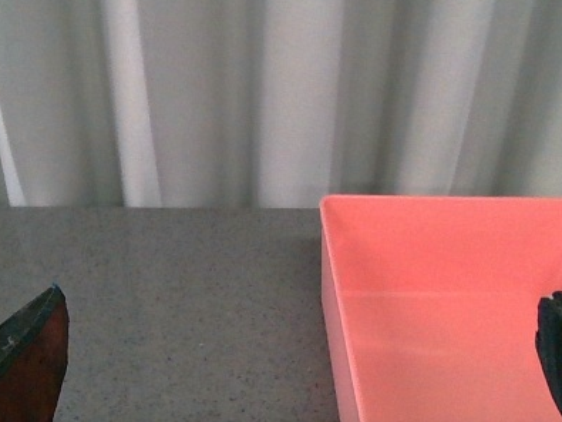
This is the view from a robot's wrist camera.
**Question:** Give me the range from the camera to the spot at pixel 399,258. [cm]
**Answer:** 54.4 cm.

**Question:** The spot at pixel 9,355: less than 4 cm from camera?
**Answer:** Nope.

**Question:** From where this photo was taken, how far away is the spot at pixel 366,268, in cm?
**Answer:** 54.7 cm.

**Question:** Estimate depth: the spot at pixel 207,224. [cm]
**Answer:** 62.9 cm.

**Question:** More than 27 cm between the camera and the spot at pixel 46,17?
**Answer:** Yep.

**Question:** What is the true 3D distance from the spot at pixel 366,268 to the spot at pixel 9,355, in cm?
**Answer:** 48.4 cm.

